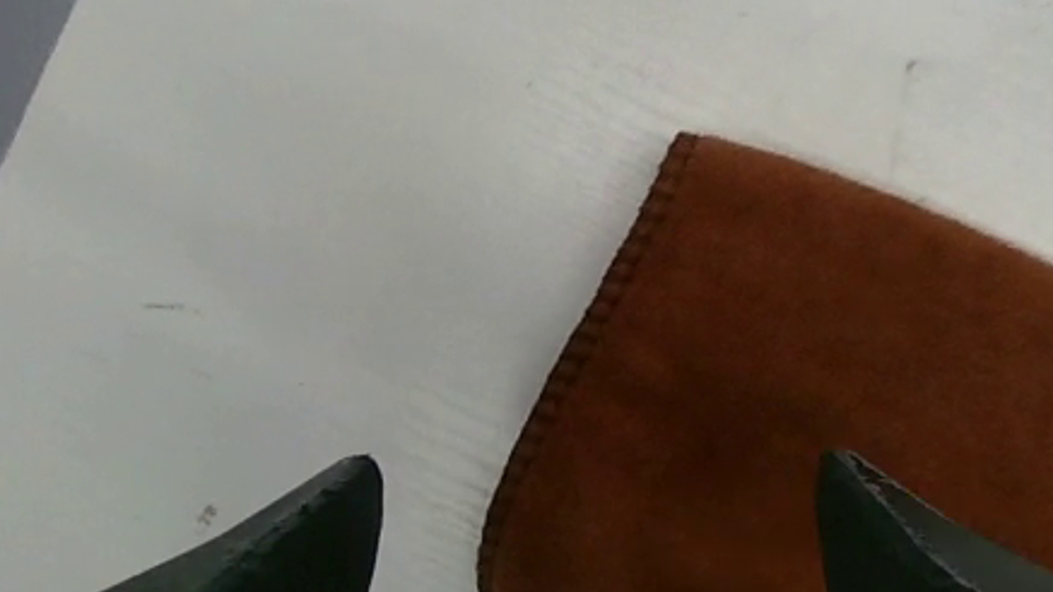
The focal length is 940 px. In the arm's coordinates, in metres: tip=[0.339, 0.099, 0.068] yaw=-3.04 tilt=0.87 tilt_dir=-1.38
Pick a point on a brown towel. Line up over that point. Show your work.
Brown towel: pixel (784, 316)
Spot straight below the gripper: (633, 435)
Offset right in the image ≈ 0.031 m
Offset up in the image ≈ 0.025 m
Image right, in the arm's axes = (cos(yaw), sin(yaw)) = (cos(-3.04), sin(-3.04)) = (-0.995, -0.101)
Image up, in the arm's axes = (-sin(yaw), cos(yaw)) = (0.101, -0.995)
Move = offset right × image right + offset up × image up = 0.031 × (-0.995, -0.101) + 0.025 × (0.101, -0.995) = (-0.028, -0.028) m
New position = tip + move = (0.339, 0.099) + (-0.028, -0.028) = (0.311, 0.071) m
Distance to move = √((-0.028)² + (-0.028)²) = 0.040 m
Lined up to begin with (within 0.02 m)? 0.040 ≥ 0.02, so no
